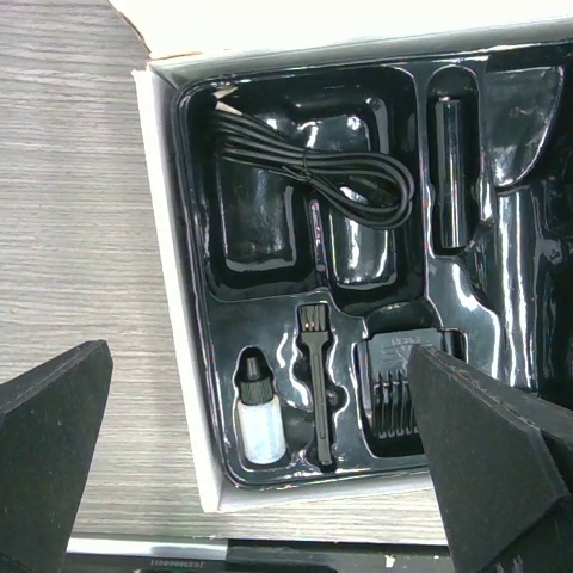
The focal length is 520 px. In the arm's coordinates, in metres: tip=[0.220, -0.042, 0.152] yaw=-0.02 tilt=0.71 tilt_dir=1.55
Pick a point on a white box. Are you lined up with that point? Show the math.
White box: pixel (168, 238)
Where the gripper would land, going straight down: (258, 297)
Gap right in the picture ≈ -0.039 m
Gap up in the picture ≈ 0.028 m
Picture right, in the arm's axes = (cos(yaw), sin(yaw)) = (cos(-0.02), sin(-0.02)) = (1.000, -0.020)
Picture up, in the arm's axes = (-sin(yaw), cos(yaw)) = (0.020, 1.000)
Move = gap right × picture right + gap up × picture up = -0.039 × (1.000, -0.020) + 0.028 × (0.020, 1.000) = (-0.038, 0.029) m
New position = tip + move = (0.220, -0.042) + (-0.038, 0.029) = (0.182, -0.013) m
Distance to move = √((-0.038)² + 0.029²) = 0.048 m
Lined up (within 0.02 m)? 0.048 ≥ 0.02, so no
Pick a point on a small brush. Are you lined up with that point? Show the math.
Small brush: pixel (313, 394)
Where the gripper would land, going straight down: (258, 297)
Gap right in the picture ≈ 0.026 m
Gap up in the picture ≈ -0.046 m
Picture right, in the arm's axes = (cos(yaw), sin(yaw)) = (cos(-0.02), sin(-0.02)) = (1.000, -0.020)
Picture up, in the arm's axes = (-sin(yaw), cos(yaw)) = (0.020, 1.000)
Move = gap right × picture right + gap up × picture up = 0.026 × (1.000, -0.020) + (-0.046) × (0.020, 1.000) = (0.025, -0.047) m
New position = tip + move = (0.220, -0.042) + (0.025, -0.047) = (0.245, -0.089) m
Distance to move = √(0.025² + (-0.047)²) = 0.053 m
Lined up (within 0.02 m)? 0.053 ≥ 0.02, so no
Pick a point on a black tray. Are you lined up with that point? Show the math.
Black tray: pixel (525, 273)
Where the gripper would land, going straight down: (258, 297)
Gap right in the picture ≈ 0.135 m
Gap up in the picture ≈ 0.009 m
Picture right, in the arm's axes = (cos(yaw), sin(yaw)) = (cos(-0.02), sin(-0.02)) = (1.000, -0.020)
Picture up, in the arm's axes = (-sin(yaw), cos(yaw)) = (0.020, 1.000)
Move = gap right × picture right + gap up × picture up = 0.135 × (1.000, -0.020) + 0.009 × (0.020, 1.000) = (0.135, 0.006) m
New position = tip + move = (0.220, -0.042) + (0.135, 0.006) = (0.355, -0.036) m
Distance to move = √(0.135² + 0.006²) = 0.135 m
Lined up (within 0.02 m)? 0.135 ≥ 0.02, so no
